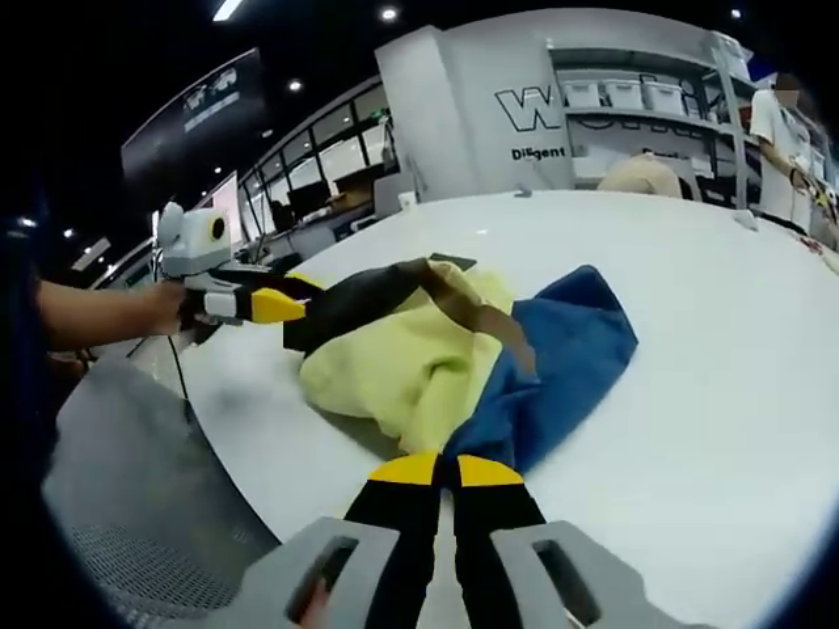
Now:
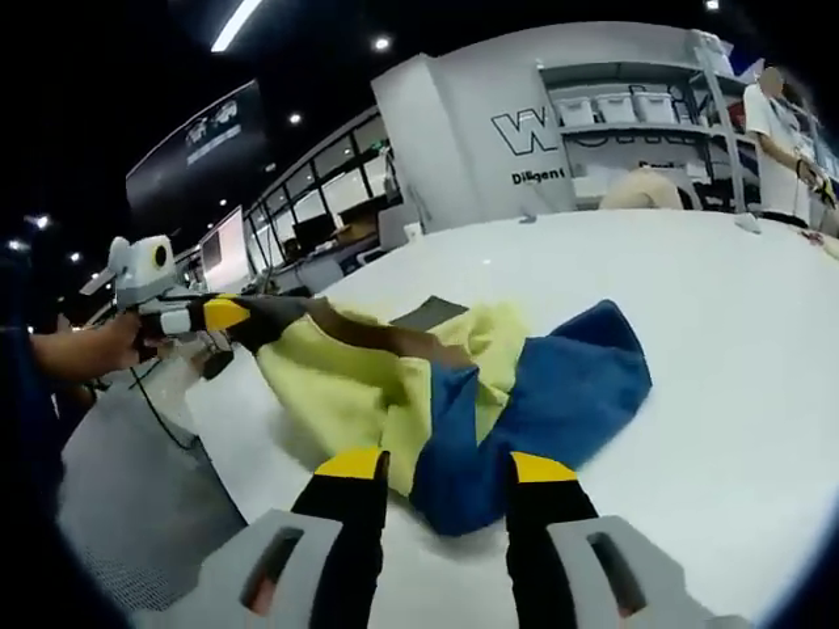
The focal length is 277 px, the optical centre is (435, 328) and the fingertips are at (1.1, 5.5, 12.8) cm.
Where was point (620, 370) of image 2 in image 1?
[605, 327]
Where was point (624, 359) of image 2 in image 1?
[608, 318]
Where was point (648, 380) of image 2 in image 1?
[633, 337]
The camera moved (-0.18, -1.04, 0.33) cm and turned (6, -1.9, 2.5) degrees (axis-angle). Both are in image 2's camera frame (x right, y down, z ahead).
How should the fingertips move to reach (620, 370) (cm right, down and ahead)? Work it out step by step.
Same point in image 1: (605, 327)
Lens distortion: too large to triangulate
Depth ~ 17.0 cm
Right of the camera ~ 13.6 cm
Down from the camera ~ 3.1 cm
Offset = (right, down, depth) - fingertips = (13.6, 3.1, 17.0) - (1.1, 5.5, 12.8) = (12.5, -2.4, 4.2) cm
Would the fingertips close on that exact spot? no
